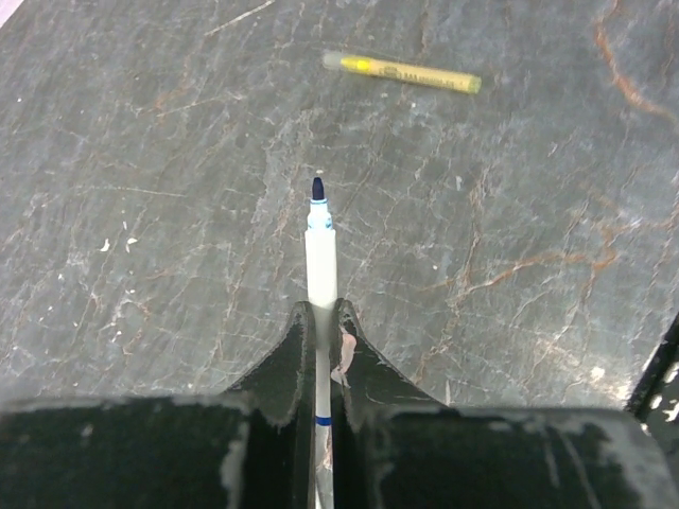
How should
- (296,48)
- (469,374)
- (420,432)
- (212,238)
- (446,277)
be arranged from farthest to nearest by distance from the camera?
1. (296,48)
2. (212,238)
3. (446,277)
4. (469,374)
5. (420,432)

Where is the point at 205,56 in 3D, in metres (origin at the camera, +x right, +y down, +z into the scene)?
(-0.118, -0.174, 0.400)

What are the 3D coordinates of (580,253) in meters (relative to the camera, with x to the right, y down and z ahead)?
(0.134, 0.000, 0.256)

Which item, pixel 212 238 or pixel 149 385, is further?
pixel 212 238

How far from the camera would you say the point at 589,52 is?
295 millimetres

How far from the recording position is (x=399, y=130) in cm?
31.6

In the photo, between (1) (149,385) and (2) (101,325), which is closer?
(1) (149,385)

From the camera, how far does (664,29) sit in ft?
0.938

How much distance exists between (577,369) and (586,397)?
0.045 feet

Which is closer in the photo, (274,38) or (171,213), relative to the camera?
(171,213)

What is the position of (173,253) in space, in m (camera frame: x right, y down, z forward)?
(-0.123, 0.000, 0.337)

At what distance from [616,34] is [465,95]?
100mm

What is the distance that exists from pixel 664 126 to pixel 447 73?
13.2cm

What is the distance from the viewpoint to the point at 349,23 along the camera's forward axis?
14.32 inches

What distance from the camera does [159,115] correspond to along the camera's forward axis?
39.2cm

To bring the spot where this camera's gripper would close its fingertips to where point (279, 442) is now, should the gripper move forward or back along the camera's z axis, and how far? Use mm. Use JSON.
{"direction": "back", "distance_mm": 104}

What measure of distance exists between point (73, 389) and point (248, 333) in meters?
0.141

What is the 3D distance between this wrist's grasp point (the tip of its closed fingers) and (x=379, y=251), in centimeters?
14.6

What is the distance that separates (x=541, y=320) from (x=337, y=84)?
0.221 metres

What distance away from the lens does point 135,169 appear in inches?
14.90

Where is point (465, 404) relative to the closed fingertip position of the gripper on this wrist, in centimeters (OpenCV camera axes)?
(7.2, 6.2, 9.7)

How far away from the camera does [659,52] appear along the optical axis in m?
0.282

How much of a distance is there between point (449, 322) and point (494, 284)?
1.34 inches

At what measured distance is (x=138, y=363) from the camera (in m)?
0.314

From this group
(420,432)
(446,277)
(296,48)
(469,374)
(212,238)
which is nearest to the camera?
(420,432)

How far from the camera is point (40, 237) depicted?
1.262 ft

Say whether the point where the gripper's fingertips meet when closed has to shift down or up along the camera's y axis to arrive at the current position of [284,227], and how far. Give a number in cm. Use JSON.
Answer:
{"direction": "up", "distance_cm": 3.8}
